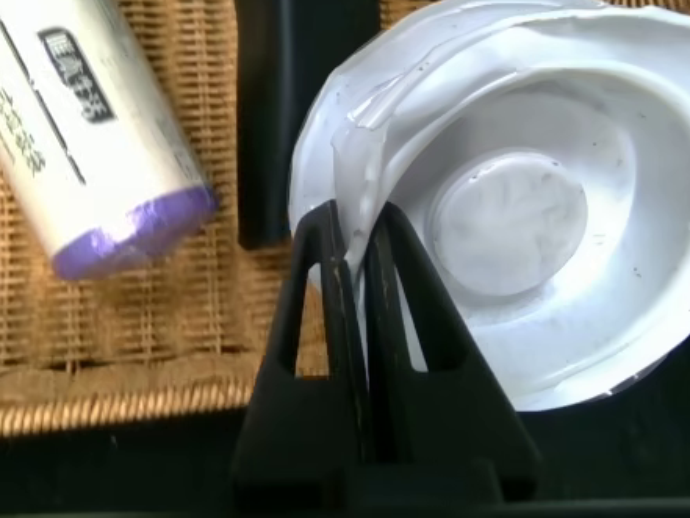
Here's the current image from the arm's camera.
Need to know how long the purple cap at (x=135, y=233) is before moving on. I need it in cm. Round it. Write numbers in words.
six centimetres
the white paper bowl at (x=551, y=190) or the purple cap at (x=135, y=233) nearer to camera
the white paper bowl
